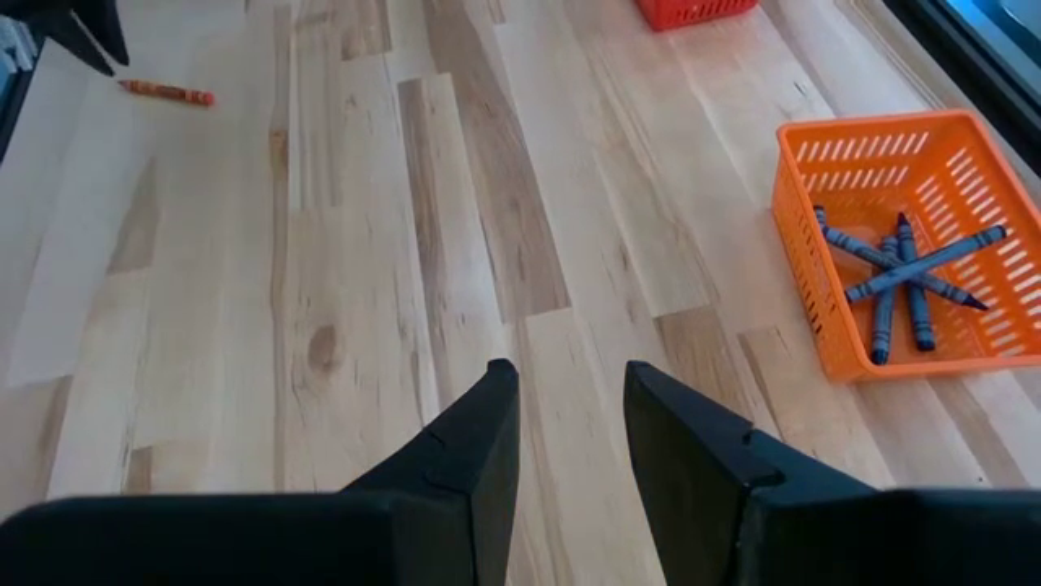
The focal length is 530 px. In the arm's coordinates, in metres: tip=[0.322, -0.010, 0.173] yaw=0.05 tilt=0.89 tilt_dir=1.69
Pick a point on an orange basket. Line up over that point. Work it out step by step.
Orange basket: at (872, 168)
Going straight down, the gripper lands at: (583, 511)
Gap right in the image ≈ 0.188 m
Gap up in the image ≈ 0.191 m
Image right, in the arm's axes = (cos(yaw), sin(yaw)) = (cos(0.05), sin(0.05)) = (0.999, 0.050)
Image up, in the arm's axes = (-sin(yaw), cos(yaw)) = (-0.050, 0.999)
Move = gap right · image right + gap up · image up = 0.188 · (0.999, 0.050) + 0.191 · (-0.050, 0.999) = (0.178, 0.200) m
Target = tip + move = (0.322, -0.010) + (0.178, 0.200) = (0.500, 0.190) m
Length of the move = √(0.178² + 0.200²) = 0.268 m
Lined up before the move (within 0.02 m)? 0.268 ≥ 0.02, so no
